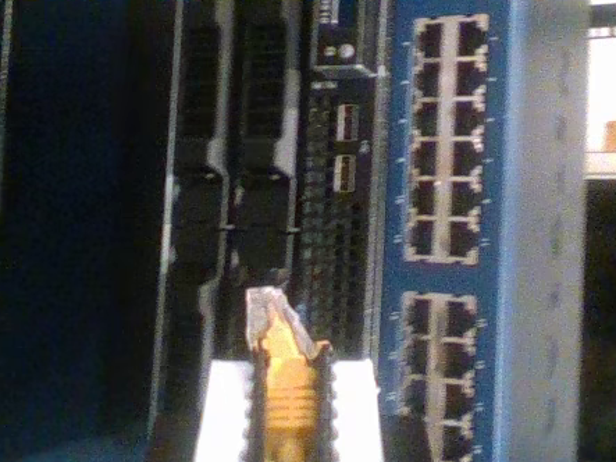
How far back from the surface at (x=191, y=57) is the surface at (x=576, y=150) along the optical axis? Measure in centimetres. 9.8 centimeters
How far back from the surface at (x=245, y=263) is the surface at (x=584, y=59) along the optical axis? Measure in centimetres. 11.8 centimeters
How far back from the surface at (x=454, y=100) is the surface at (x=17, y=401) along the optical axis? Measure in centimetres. 10.2 centimeters
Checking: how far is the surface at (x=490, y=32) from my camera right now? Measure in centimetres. 29.3 centimeters
